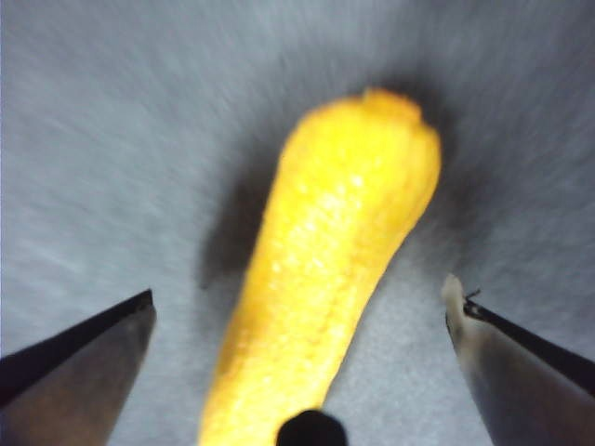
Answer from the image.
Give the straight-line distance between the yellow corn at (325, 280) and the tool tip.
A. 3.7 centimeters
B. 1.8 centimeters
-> B. 1.8 centimeters
